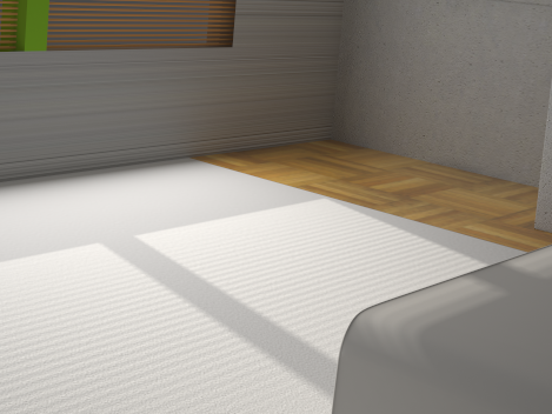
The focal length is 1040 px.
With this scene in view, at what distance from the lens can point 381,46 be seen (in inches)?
272

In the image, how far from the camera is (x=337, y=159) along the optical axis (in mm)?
6611

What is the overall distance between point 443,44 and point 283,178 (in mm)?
1498

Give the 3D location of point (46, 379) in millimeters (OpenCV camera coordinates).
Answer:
(-660, 490, 3072)

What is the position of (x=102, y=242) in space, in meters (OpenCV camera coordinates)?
(-0.73, 0.15, 4.42)

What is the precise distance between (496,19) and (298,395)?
384 cm

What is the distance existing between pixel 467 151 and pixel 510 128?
1.10 ft

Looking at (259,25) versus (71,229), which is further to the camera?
(259,25)

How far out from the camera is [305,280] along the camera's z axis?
416 cm

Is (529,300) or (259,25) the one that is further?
(259,25)

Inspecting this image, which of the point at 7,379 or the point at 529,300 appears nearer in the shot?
the point at 529,300

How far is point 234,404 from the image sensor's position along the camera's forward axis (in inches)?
119

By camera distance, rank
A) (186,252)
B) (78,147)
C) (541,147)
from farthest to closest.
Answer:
(541,147), (78,147), (186,252)

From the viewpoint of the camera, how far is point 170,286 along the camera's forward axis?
395cm

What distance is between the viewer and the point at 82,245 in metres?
4.36

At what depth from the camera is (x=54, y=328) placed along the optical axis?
11.3 ft

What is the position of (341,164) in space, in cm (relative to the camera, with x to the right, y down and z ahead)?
(41, -27, 648)

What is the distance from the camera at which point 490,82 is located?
641 centimetres

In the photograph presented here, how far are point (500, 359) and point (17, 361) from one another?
5.32 feet

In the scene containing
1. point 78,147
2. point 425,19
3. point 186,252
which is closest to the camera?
point 186,252

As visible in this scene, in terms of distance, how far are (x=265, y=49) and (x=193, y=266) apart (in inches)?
105

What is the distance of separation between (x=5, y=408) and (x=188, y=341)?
2.40 ft

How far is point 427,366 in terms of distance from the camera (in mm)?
2147
